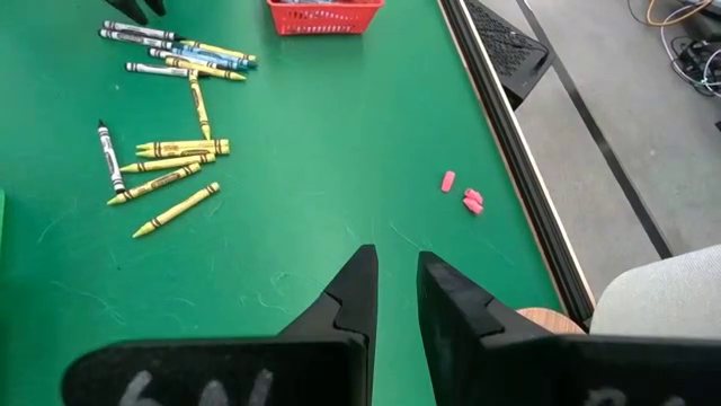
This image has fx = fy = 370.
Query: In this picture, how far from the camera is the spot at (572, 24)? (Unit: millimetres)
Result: 2219
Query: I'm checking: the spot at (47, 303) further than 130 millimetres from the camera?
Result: Yes
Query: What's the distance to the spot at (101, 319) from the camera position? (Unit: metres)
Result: 0.314
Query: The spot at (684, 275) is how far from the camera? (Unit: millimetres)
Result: 203
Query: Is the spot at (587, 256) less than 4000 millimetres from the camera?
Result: Yes
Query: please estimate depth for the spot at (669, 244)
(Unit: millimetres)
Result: 1614
